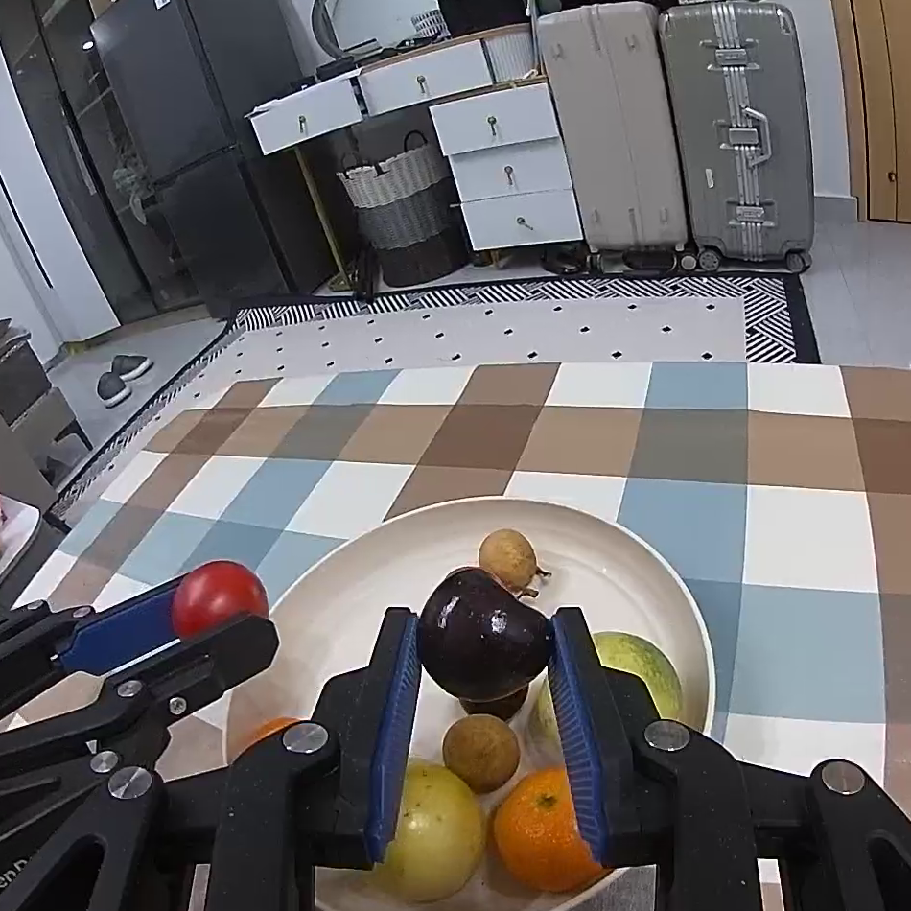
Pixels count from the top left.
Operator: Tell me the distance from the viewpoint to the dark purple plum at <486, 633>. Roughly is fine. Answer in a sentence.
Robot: The image puts the dark purple plum at <486, 633> at a depth of 123 mm.
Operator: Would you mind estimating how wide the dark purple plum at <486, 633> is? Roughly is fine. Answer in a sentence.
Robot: From the image, the width of the dark purple plum at <486, 633> is estimated at 29 mm.
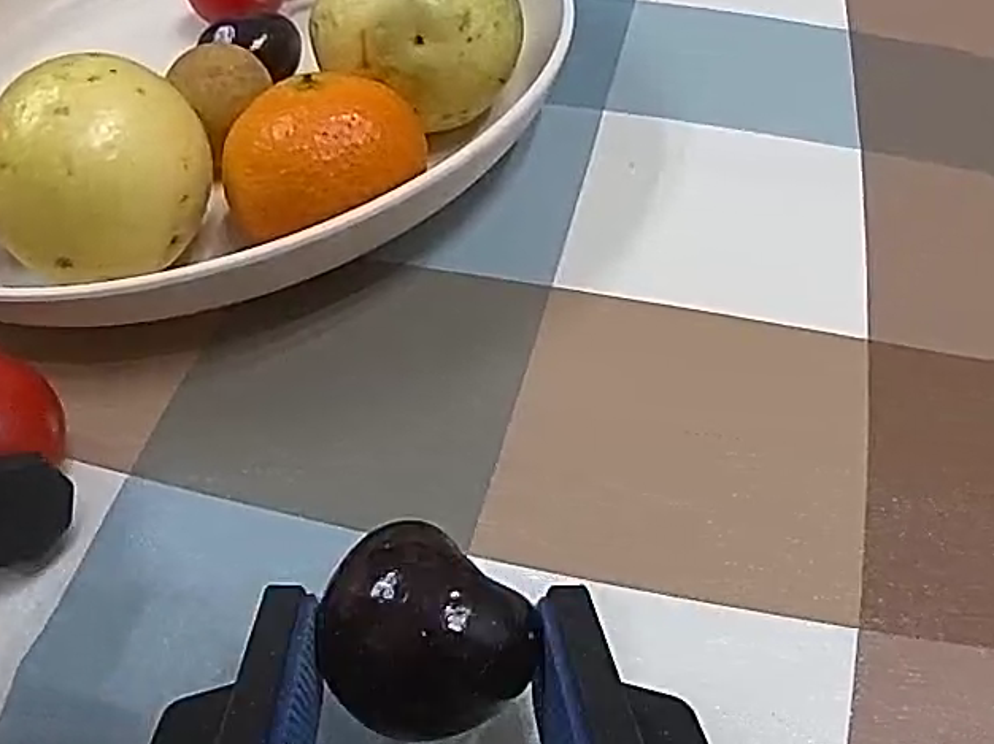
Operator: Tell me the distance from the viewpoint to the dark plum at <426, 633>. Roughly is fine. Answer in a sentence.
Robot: The image puts the dark plum at <426, 633> at a depth of 119 mm.
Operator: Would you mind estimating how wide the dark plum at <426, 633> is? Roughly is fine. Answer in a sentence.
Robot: From the image, the width of the dark plum at <426, 633> is estimated at 28 mm.
